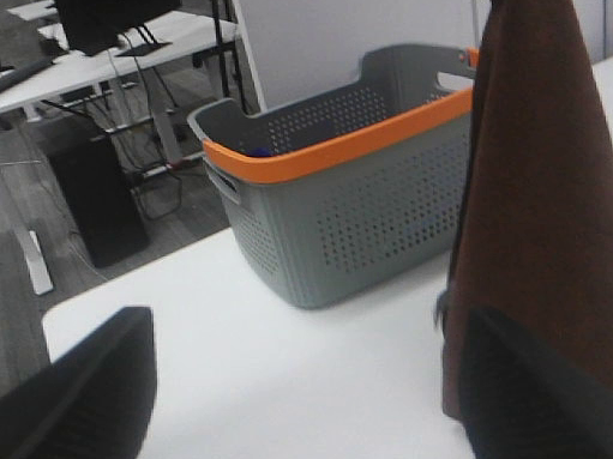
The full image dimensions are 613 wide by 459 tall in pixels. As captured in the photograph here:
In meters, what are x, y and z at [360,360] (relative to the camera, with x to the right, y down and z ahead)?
(0.043, 0.103, 0.483)

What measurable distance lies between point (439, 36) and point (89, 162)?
1353 millimetres

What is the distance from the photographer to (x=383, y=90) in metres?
0.720

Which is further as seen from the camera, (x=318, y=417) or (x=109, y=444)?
(x=318, y=417)

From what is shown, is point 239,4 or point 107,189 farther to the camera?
point 107,189

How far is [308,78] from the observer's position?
794mm

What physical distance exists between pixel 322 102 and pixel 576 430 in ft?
2.097

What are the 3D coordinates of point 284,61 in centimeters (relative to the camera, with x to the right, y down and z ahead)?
(-2.8, -21.9, 77.0)

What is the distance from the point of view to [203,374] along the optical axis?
1.693ft

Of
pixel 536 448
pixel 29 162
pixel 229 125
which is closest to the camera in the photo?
pixel 536 448

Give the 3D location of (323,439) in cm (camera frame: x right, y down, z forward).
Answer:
(1.2, 14.5, 42.7)

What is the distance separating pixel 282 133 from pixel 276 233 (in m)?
0.215

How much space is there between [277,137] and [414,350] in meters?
0.312

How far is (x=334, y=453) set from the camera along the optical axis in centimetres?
41.5

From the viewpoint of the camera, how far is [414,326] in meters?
0.501

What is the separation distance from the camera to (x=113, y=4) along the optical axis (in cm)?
166.7

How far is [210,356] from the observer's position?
0.533 meters

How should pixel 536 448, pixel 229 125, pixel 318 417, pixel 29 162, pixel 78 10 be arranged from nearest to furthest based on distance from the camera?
pixel 536 448 → pixel 318 417 → pixel 229 125 → pixel 78 10 → pixel 29 162

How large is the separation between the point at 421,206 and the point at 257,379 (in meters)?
0.206

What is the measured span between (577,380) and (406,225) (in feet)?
1.478

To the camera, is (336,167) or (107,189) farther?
(107,189)

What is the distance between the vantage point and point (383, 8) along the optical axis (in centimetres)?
80.2

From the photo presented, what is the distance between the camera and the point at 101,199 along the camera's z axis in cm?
195.0
